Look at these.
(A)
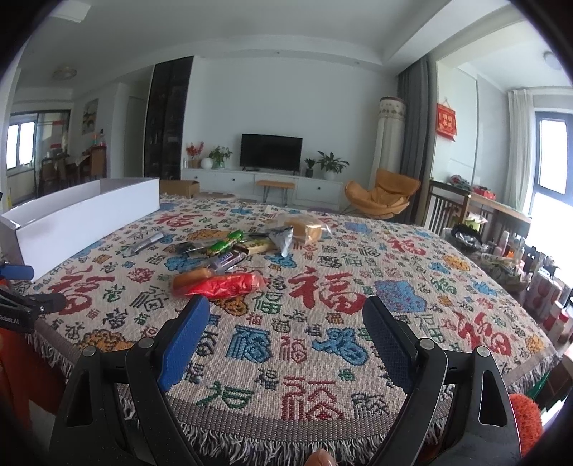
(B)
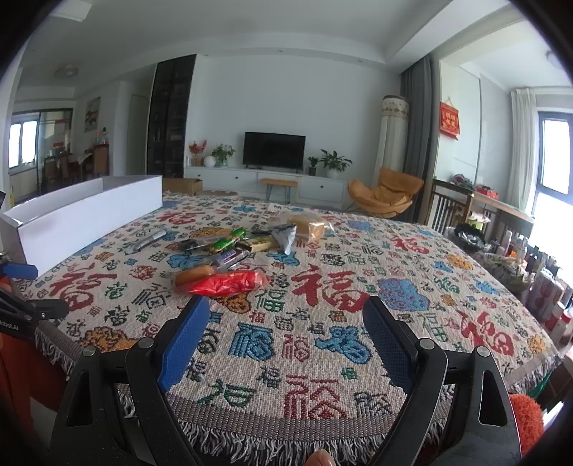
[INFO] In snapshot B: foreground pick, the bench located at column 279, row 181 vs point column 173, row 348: point column 173, row 348
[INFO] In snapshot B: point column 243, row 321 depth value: 0.24 metres
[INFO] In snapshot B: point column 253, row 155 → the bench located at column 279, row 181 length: 0.64 metres
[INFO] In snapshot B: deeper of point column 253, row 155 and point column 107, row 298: point column 253, row 155
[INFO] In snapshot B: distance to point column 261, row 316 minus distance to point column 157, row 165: -2.82 metres
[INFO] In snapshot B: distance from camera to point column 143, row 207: 0.54 metres
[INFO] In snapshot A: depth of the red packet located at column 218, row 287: 0.27 metres
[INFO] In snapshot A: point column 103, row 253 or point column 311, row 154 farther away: point column 311, row 154
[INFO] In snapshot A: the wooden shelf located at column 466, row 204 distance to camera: 1.46 metres
